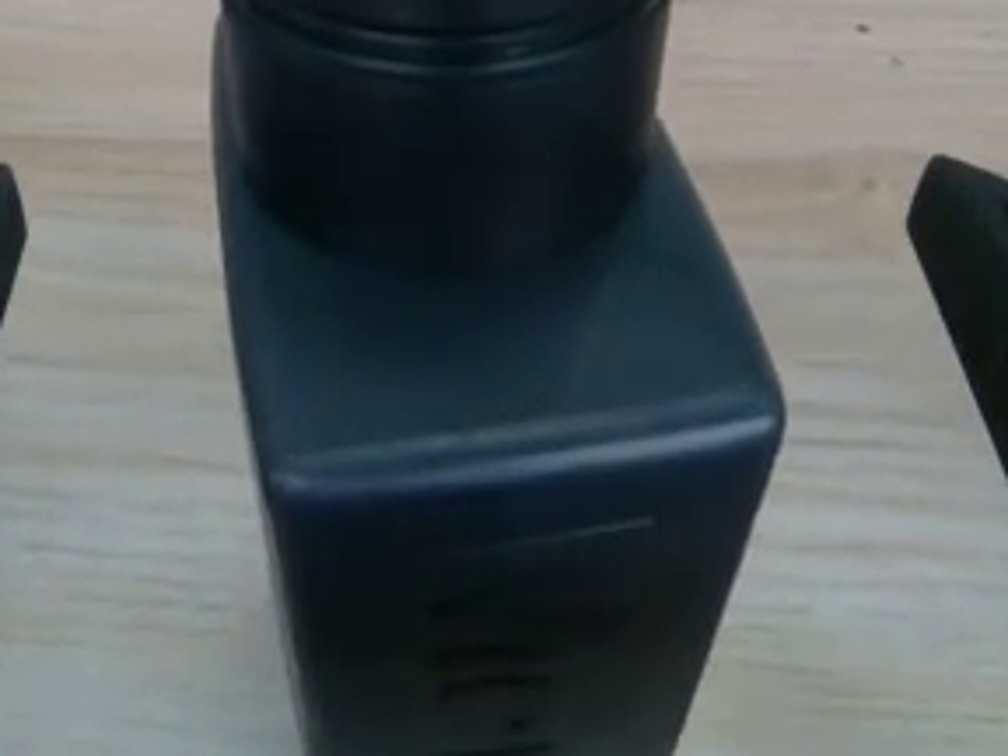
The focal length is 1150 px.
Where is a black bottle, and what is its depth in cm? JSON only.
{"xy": [516, 404], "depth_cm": 7.2}
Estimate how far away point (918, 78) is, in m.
0.24
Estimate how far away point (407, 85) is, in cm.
7.0
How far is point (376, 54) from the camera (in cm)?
6.9
